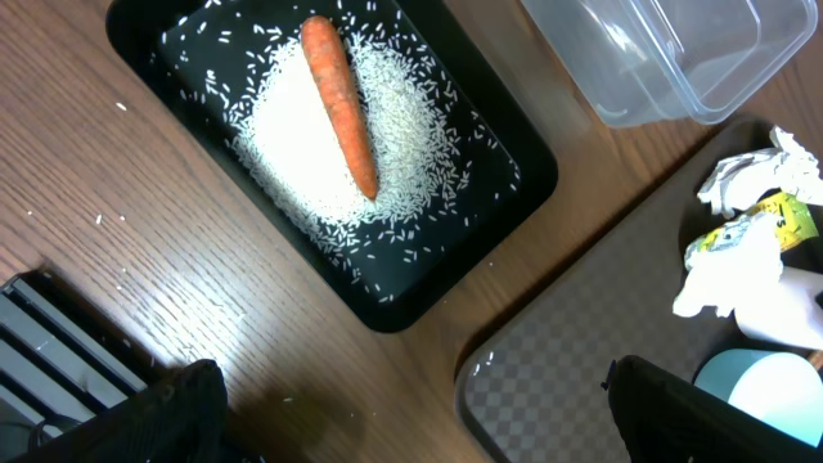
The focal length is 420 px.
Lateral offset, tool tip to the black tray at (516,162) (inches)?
Right 3.3 inches.

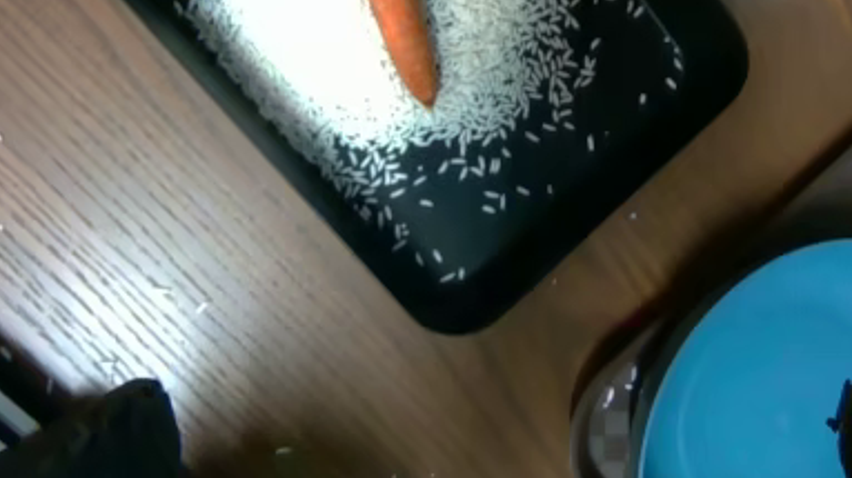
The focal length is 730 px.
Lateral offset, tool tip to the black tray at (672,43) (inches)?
Right 3.2 inches.

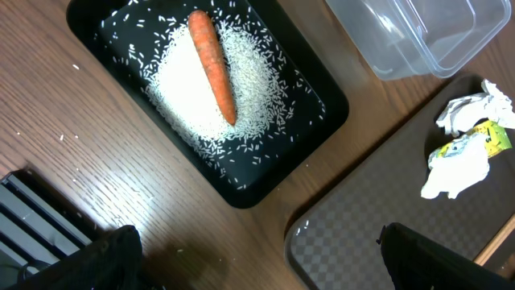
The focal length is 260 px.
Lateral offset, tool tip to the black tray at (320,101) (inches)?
Right 3.2 inches.

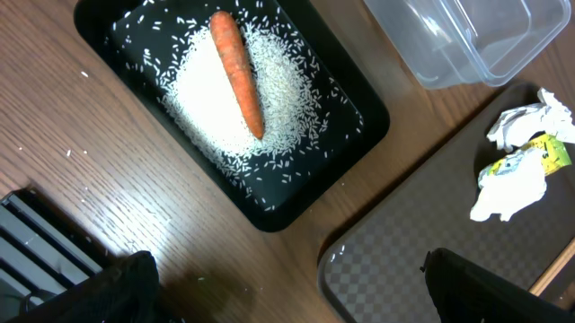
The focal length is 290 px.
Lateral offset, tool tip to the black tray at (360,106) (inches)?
Right 3.2 inches.

